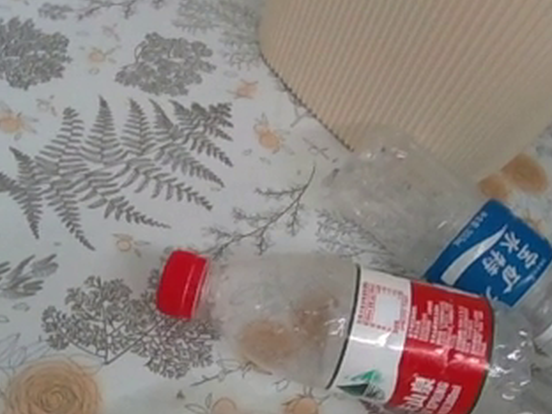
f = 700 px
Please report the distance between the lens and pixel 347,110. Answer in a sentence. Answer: Its depth is about 45.2cm.
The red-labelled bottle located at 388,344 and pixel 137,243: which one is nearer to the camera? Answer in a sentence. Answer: The red-labelled bottle located at 388,344 is in front.
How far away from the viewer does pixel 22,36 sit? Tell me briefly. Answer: Roughly 43.8cm from the viewpoint.
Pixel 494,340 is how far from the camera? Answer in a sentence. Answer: That's 31.5cm.
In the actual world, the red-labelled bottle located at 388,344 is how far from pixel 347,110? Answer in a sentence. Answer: I get 18.9cm.
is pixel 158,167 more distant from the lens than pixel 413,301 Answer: yes
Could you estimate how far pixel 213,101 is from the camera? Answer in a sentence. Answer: It's 45.4cm away.
